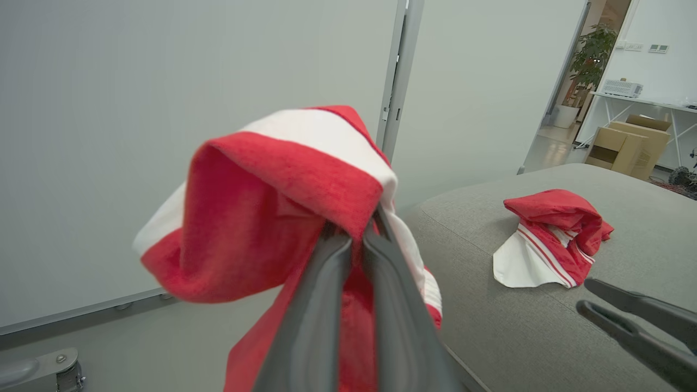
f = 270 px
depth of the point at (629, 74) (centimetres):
288
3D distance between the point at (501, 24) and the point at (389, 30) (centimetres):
48
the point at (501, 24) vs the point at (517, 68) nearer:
point at (501, 24)
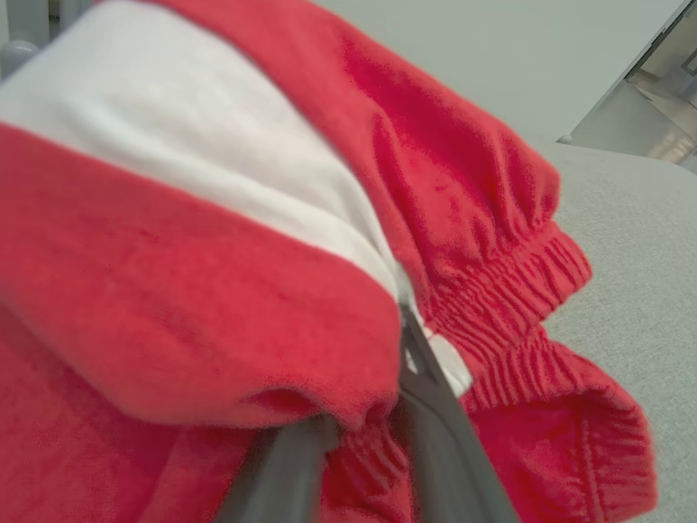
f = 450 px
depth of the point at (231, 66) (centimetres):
9
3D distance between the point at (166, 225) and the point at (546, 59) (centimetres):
90
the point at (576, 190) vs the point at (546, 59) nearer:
point at (576, 190)
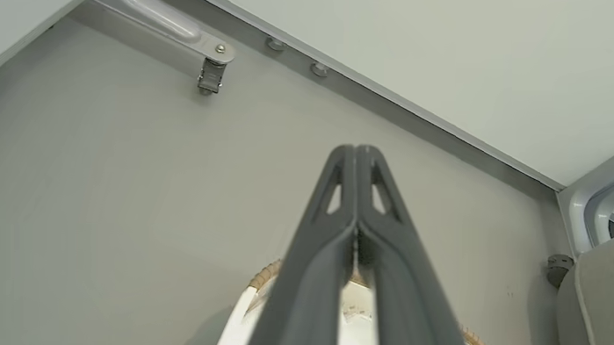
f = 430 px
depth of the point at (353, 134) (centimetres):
78
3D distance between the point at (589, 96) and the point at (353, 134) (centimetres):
41
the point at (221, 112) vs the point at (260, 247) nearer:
point at (260, 247)
